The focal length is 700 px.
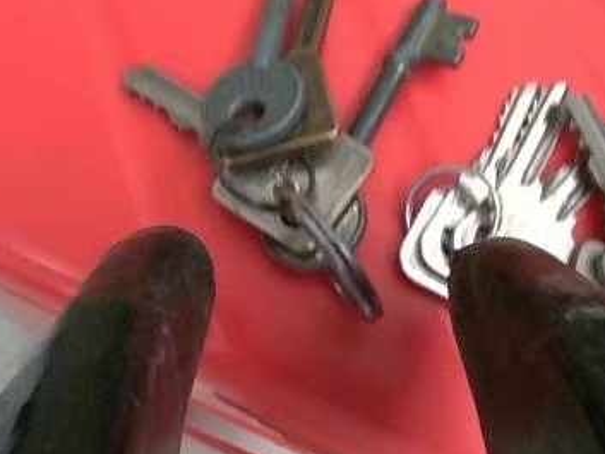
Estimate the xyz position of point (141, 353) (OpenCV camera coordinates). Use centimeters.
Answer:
(-1.6, 1.2, 6.7)

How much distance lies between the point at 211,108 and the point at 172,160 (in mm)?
14

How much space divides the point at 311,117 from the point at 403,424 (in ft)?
0.18

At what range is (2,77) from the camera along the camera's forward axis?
0.13 meters

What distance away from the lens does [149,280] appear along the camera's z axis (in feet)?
0.28

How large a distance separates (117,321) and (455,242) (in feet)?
0.23

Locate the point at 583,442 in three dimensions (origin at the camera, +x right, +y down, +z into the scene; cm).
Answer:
(2.5, 1.9, 6.0)

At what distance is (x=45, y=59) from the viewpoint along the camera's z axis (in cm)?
13.6

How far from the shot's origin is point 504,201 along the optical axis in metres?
0.12

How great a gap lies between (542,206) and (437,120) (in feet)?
0.08

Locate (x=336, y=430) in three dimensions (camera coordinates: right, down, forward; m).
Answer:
(0.006, 0.034, 0.113)

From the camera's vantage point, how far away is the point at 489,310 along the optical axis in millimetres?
95

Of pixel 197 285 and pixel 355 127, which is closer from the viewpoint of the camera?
pixel 197 285

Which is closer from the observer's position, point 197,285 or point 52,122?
point 197,285

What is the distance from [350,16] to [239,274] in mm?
57

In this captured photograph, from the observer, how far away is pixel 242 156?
12.0 cm

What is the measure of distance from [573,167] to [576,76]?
0.02 m

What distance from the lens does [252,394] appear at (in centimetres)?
11.5

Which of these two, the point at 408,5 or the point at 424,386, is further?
the point at 408,5

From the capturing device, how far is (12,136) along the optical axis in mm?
131

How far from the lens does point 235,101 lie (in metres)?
0.12
